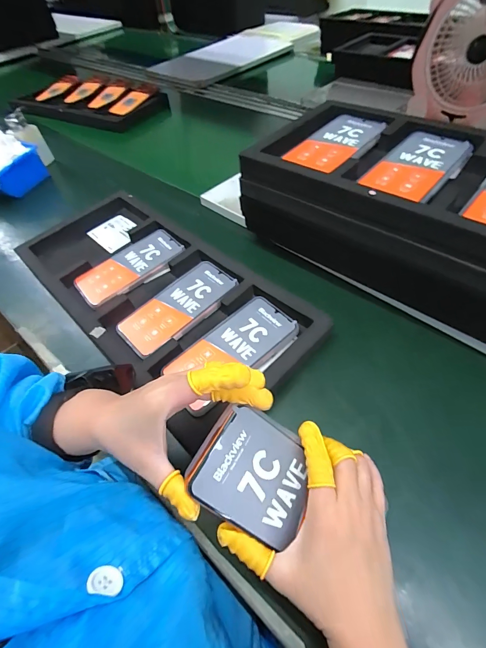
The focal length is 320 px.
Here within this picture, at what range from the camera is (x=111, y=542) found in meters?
0.211

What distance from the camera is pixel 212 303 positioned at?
43.5 centimetres

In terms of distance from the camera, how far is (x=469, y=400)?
351 mm

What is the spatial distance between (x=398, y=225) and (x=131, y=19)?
205.4cm

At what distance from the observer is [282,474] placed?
9.74 inches

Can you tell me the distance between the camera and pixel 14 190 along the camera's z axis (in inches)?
26.24

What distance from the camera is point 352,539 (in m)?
0.213

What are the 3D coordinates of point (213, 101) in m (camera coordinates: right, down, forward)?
(-0.091, -0.689, 0.993)

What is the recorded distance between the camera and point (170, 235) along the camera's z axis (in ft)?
1.736

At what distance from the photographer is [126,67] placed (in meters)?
1.215

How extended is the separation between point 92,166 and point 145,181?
0.546 feet

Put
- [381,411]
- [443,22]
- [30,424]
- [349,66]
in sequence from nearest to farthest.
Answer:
[30,424]
[381,411]
[443,22]
[349,66]

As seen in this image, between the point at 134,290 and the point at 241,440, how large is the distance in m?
0.323

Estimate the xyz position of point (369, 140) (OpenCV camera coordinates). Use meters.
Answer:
(0.173, -0.251, 0.441)

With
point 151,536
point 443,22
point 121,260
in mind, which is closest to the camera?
point 151,536

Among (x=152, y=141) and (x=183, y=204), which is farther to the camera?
(x=152, y=141)

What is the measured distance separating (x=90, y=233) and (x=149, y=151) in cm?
53.7

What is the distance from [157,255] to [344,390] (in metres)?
0.341

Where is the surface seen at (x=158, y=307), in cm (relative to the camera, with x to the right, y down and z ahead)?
(-11.7, -2.3, 44.4)

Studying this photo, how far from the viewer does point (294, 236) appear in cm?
45.2

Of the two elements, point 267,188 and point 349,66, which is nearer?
point 267,188

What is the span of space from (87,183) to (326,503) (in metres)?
0.796

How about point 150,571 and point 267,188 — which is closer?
point 150,571
